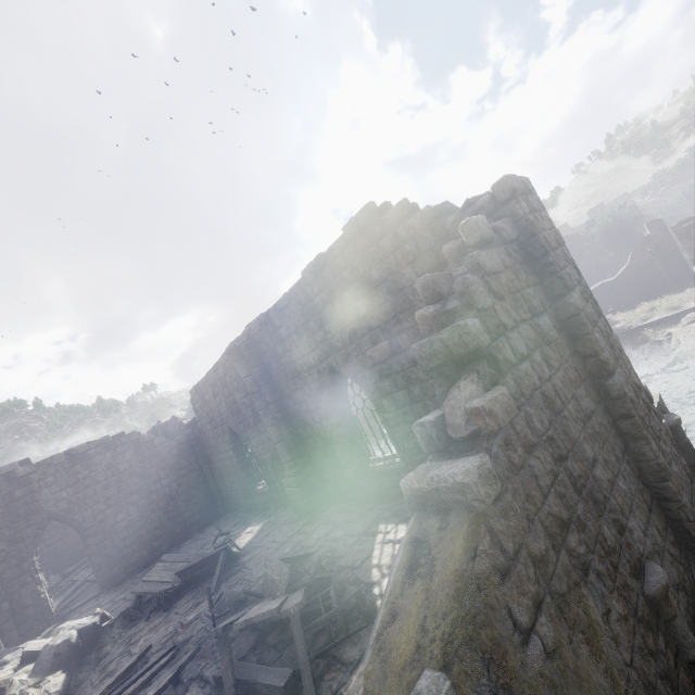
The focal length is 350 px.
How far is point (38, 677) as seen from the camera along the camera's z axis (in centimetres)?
857

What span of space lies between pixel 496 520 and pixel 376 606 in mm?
4147

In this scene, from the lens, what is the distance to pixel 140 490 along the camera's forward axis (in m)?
17.7

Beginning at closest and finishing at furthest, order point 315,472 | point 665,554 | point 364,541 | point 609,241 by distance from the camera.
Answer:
point 665,554 → point 364,541 → point 315,472 → point 609,241

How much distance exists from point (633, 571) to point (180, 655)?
8545 mm

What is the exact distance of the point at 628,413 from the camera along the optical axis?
17.9 ft

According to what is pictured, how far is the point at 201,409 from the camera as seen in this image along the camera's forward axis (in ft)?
58.9

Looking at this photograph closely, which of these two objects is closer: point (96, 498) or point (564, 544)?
point (564, 544)

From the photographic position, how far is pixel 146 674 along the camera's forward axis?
23.0 ft

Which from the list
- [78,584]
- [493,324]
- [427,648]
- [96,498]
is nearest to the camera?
[427,648]

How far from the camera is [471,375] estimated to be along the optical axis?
12.6 ft

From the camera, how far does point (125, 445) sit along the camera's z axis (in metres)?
18.0

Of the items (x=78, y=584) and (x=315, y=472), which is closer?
(x=315, y=472)

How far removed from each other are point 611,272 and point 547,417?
7144 cm

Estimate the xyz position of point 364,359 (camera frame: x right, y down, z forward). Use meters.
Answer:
(0.45, 0.33, 9.24)

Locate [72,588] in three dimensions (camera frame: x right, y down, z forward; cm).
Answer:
(-1402, 1225, 1770)

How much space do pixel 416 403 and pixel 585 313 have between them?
4.03 m

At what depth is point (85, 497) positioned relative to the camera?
16.3 meters

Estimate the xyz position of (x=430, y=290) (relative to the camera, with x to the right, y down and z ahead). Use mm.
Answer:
(1137, -781, 4758)

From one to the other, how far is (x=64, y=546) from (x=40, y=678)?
58.3ft

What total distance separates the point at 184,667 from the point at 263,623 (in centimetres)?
155

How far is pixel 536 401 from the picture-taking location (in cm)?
424

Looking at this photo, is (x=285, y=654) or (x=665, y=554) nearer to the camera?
(x=665, y=554)
